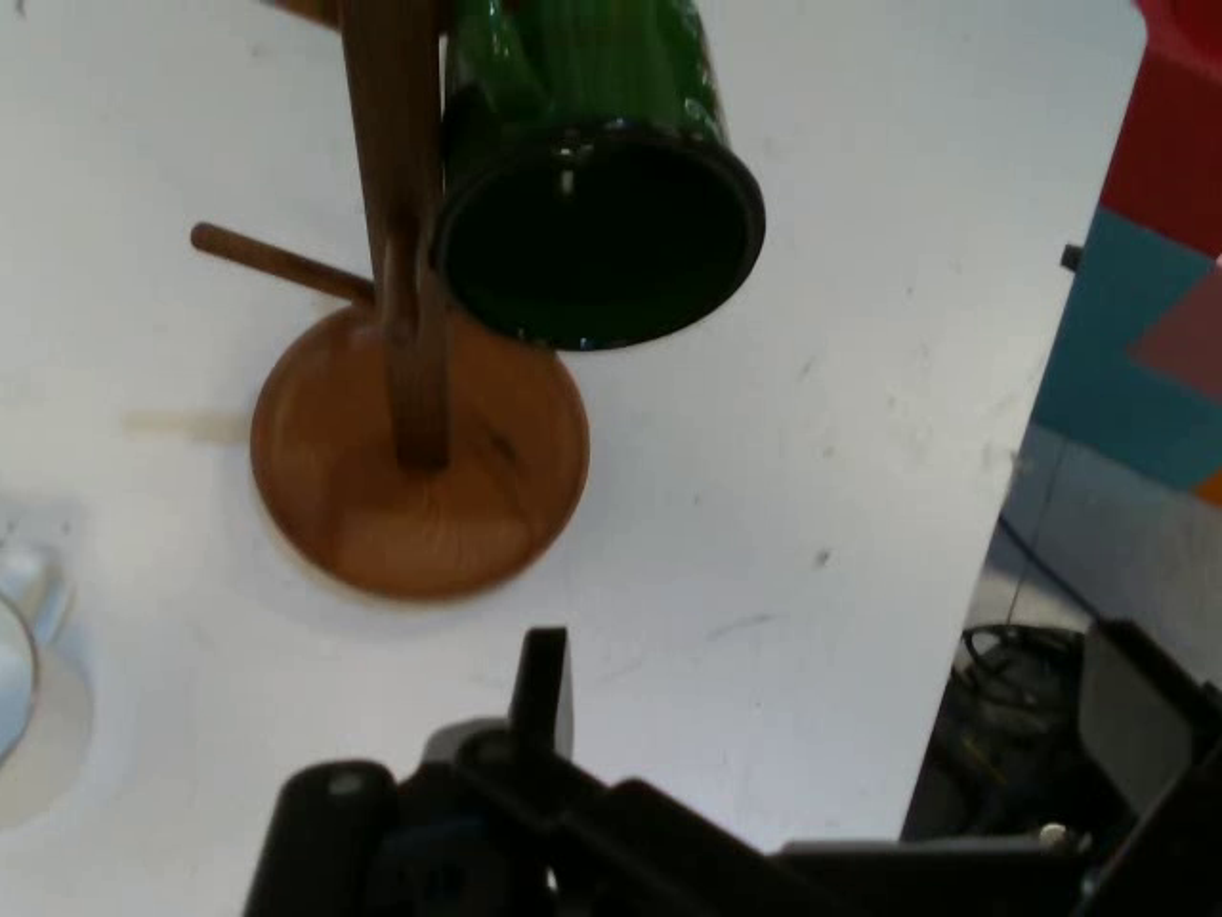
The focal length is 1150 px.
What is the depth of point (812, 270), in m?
0.591
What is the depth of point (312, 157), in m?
0.590
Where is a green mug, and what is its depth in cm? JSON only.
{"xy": [600, 220], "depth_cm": 34.7}
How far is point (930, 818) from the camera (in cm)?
96.2
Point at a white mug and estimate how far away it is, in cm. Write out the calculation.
Location: (44, 696)
Edge pixels: (45, 549), (45, 809)
Size in the image = 809 − 549 = 260 px
Real size ≈ 10.1 cm
Distance = focal length × real size / size in the image = 1150 × 10.1 / 260 = 44.7 cm
